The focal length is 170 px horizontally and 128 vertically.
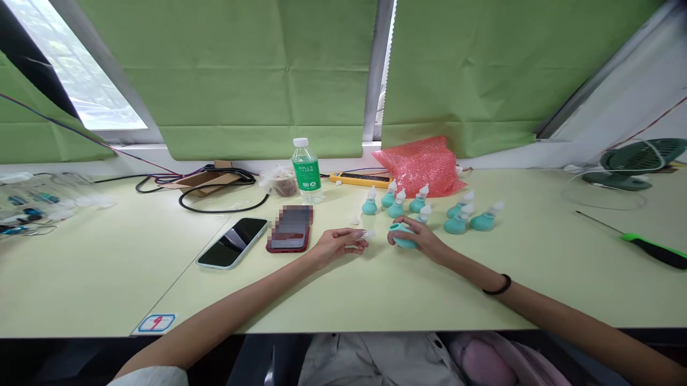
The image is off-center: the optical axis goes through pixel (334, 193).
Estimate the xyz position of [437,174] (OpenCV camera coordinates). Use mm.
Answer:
(301, -74, 497)

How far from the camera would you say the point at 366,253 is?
1.099 ft

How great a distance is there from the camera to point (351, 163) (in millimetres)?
677

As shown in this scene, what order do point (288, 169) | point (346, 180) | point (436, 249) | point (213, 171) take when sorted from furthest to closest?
point (213, 171)
point (346, 180)
point (288, 169)
point (436, 249)

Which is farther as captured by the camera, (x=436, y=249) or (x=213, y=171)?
(x=213, y=171)

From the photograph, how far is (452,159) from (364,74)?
420 millimetres

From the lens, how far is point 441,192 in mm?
510

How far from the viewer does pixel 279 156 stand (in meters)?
0.64

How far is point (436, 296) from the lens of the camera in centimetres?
26.3

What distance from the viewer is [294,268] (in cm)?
25.9

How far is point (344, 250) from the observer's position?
0.32m

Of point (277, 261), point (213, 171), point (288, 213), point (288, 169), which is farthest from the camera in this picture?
point (213, 171)

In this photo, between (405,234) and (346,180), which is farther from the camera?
(346,180)

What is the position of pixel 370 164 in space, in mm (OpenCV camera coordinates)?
(141, -155, 668)

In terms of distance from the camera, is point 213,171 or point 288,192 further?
point 213,171

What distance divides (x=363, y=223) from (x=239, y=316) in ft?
0.97

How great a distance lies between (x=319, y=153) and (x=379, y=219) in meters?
0.37

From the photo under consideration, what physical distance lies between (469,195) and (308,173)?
37.2 centimetres

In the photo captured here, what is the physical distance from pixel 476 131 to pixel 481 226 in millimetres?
475

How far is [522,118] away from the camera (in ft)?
2.00

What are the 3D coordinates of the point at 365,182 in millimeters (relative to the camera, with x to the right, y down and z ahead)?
(100, -49, 549)

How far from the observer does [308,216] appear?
1.372 ft

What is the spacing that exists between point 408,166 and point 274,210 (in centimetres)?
41.8
